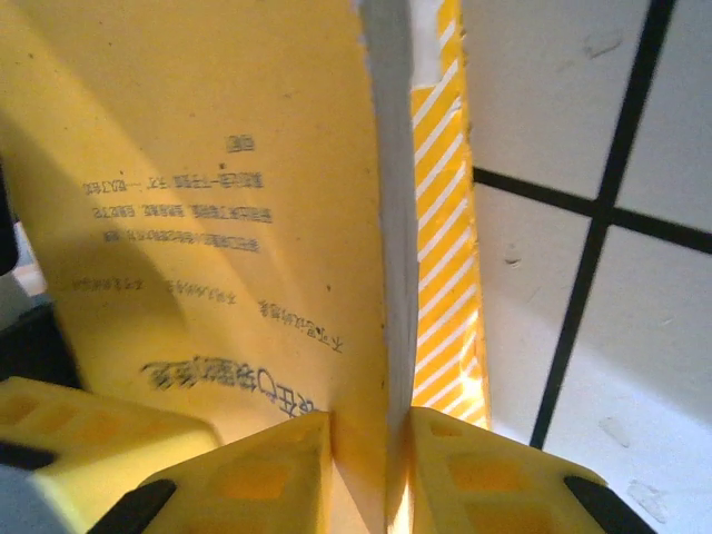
viewer distance to the surface at x=630, y=60: 2.9 inches
estimated depth of the surface at x=458, y=328: 5.0 inches
less depth (the surface at x=454, y=437 vs the surface at x=253, y=254): the surface at x=454, y=437
depth of the surface at x=333, y=384: 3.6 inches
closest to lens, the surface at x=584, y=415 or the surface at x=198, y=348: the surface at x=584, y=415
measured distance the surface at x=630, y=60 to the surface at x=253, y=254: 3.2 inches
